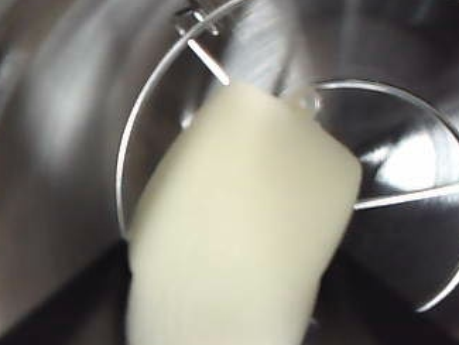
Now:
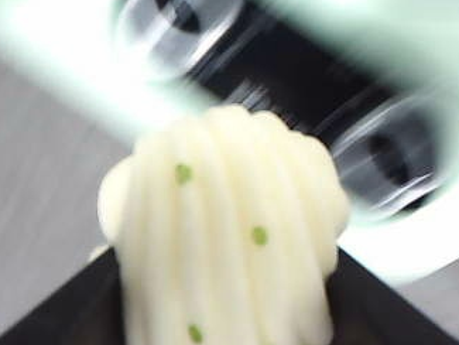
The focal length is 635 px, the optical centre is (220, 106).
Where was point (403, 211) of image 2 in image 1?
out of view
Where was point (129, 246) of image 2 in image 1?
moved
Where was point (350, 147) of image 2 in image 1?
out of view
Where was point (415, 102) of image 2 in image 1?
out of view
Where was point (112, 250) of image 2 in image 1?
on the gripper
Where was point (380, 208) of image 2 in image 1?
out of view
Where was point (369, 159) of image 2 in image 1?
out of view
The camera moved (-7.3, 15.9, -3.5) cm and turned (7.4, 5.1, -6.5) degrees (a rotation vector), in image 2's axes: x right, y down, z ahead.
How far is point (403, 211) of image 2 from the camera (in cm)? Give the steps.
Same point in image 1: out of view, so can't triangulate
Depth by eye ≈ 22.5 cm
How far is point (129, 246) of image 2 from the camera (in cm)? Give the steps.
Same point in image 1: it moved, so can't triangulate
Depth by eye ≈ 11.1 cm
